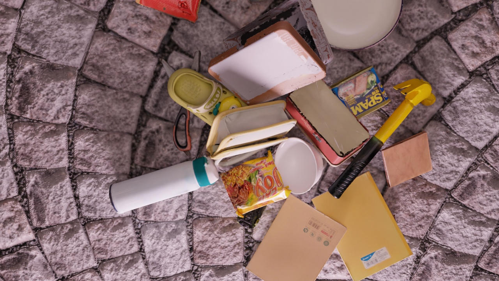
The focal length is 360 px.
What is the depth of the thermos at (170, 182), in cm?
76.6
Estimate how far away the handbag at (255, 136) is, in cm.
72.2
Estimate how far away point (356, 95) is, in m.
0.718
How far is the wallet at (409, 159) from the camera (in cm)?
77.0
